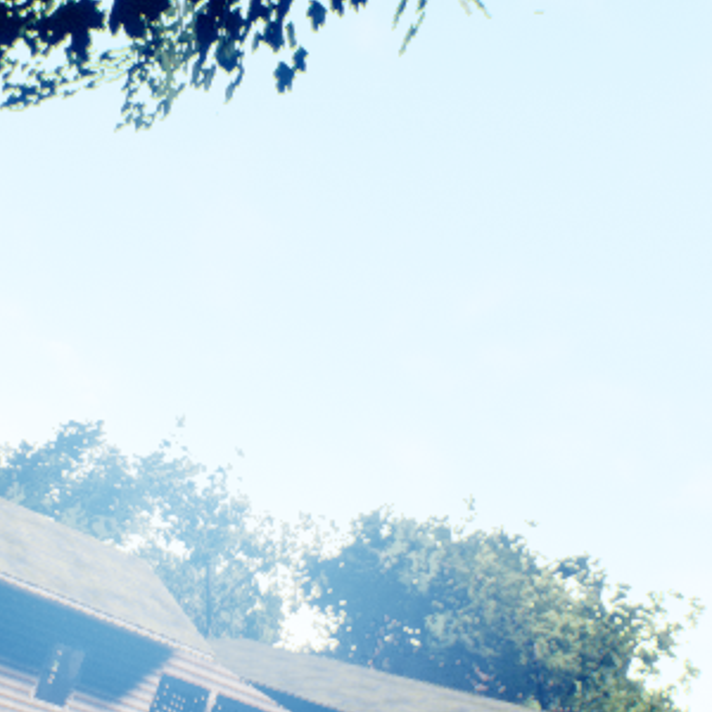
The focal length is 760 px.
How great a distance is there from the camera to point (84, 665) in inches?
669

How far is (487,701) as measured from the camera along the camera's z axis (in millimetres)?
26837

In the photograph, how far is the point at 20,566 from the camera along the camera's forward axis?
1608 cm

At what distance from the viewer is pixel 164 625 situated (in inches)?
708

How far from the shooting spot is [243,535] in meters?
58.5

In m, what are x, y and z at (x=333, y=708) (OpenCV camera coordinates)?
(-0.77, 11.46, 23.63)

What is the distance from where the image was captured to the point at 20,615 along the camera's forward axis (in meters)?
16.3

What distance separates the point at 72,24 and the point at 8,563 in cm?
1214

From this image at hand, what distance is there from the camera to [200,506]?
60.6 meters

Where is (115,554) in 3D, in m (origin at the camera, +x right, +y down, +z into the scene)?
(-7.56, 6.28, 22.31)

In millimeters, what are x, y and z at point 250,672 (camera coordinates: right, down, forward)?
(-4224, 12738, 28789)

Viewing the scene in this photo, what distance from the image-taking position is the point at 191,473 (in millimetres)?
58733

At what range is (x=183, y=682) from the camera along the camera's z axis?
26.4 m
